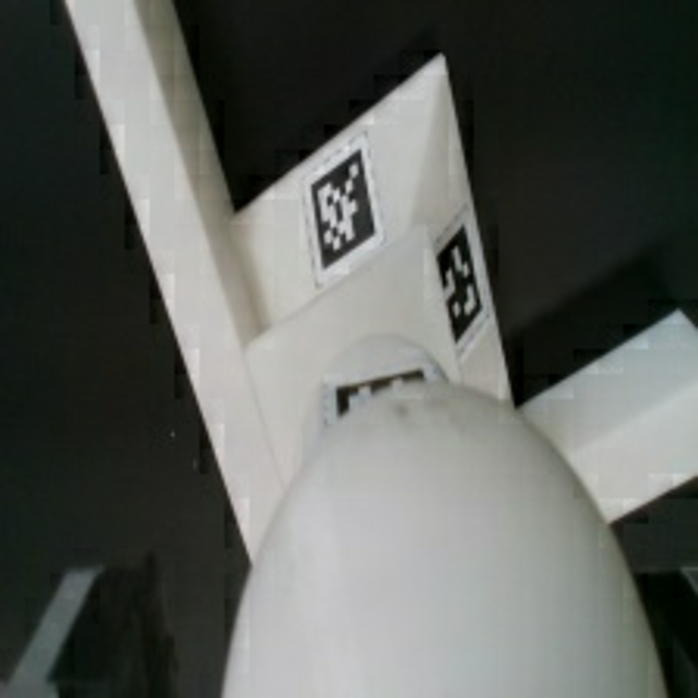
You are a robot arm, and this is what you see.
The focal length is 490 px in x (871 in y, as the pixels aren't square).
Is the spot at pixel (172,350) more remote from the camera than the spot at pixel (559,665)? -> Yes
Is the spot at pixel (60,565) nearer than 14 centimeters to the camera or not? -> No
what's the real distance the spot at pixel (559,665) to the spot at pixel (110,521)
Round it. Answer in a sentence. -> In the real scene, the spot at pixel (559,665) and the spot at pixel (110,521) are separated by 22 centimeters, point to point.
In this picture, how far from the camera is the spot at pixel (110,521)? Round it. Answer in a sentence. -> The spot at pixel (110,521) lies at roughly 23 centimeters from the camera.
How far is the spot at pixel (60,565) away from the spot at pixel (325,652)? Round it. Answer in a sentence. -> The distance separating the spot at pixel (60,565) and the spot at pixel (325,652) is roughly 22 centimeters.
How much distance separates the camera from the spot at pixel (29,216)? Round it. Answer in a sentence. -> The spot at pixel (29,216) appears at a camera distance of 20 centimeters.
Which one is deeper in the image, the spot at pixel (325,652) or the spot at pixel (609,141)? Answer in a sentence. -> Between the spot at pixel (609,141) and the spot at pixel (325,652), the object deeper in the scene is the spot at pixel (609,141).
